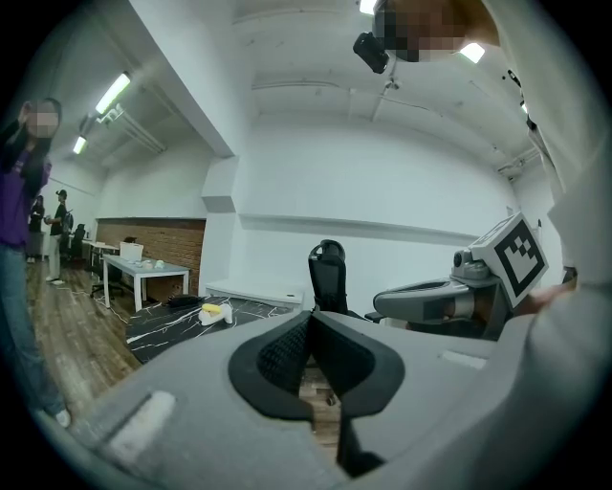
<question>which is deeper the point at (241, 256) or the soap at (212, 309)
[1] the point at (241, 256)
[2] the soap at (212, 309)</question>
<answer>[1]</answer>
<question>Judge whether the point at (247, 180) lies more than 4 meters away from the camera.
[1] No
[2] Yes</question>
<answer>[1]</answer>
